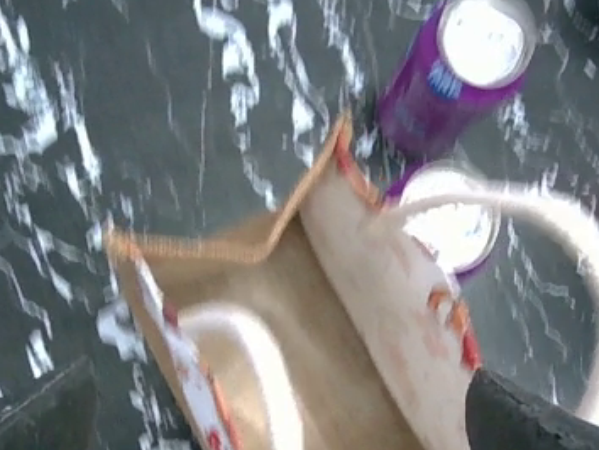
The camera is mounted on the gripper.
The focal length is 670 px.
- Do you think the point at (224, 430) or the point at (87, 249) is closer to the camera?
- the point at (224, 430)
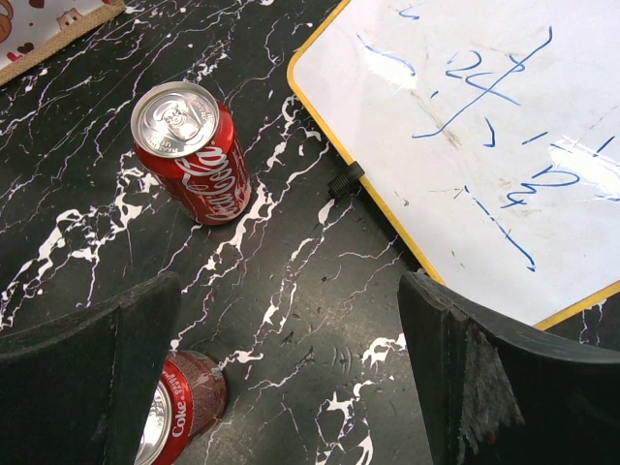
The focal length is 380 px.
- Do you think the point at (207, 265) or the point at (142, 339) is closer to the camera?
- the point at (142, 339)
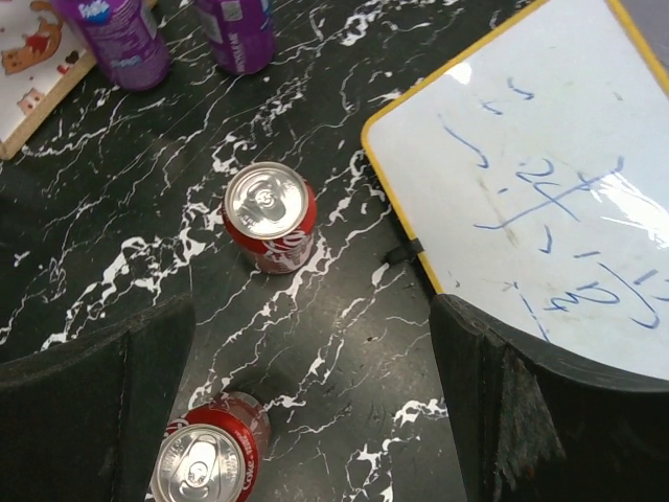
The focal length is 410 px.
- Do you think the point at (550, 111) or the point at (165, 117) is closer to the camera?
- the point at (550, 111)
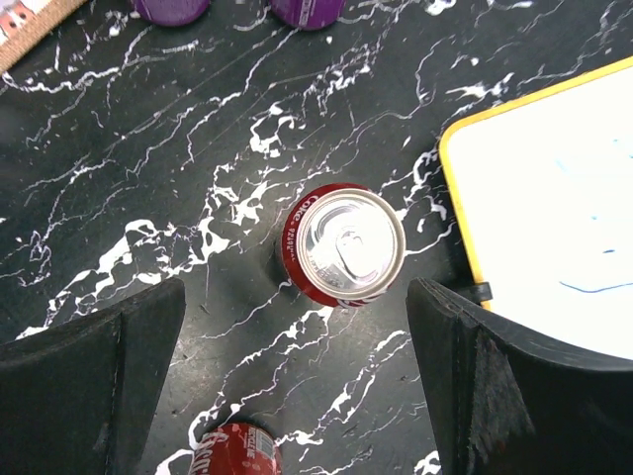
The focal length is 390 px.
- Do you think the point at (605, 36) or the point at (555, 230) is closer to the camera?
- the point at (555, 230)
